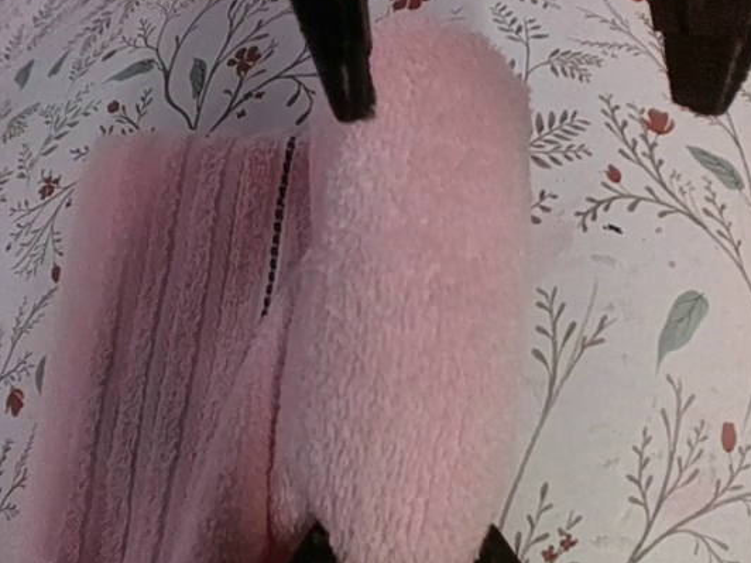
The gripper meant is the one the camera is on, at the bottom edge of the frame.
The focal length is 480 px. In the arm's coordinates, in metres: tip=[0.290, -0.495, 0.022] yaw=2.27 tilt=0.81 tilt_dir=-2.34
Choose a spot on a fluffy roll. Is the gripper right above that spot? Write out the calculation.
Fluffy roll: pixel (407, 335)
Spot straight below the gripper: (404, 543)
Offset right in the image ≈ 0.004 m
Offset up in the image ≈ 0.040 m
Image right, in the arm's axes = (cos(yaw), sin(yaw)) = (cos(2.27), sin(2.27)) = (-0.644, 0.765)
Image up, in the arm's axes = (-sin(yaw), cos(yaw)) = (-0.765, -0.644)
Move = offset right · image right + offset up · image up = 0.004 · (-0.644, 0.765) + 0.040 · (-0.765, -0.644) = (-0.033, -0.023) m
New position = tip + move = (0.290, -0.495) + (-0.033, -0.023) = (0.257, -0.518) m
Length of the move = √((-0.033)² + (-0.023)²) = 0.040 m
Lined up (within 0.02 m)? 0.040 ≥ 0.02, so no
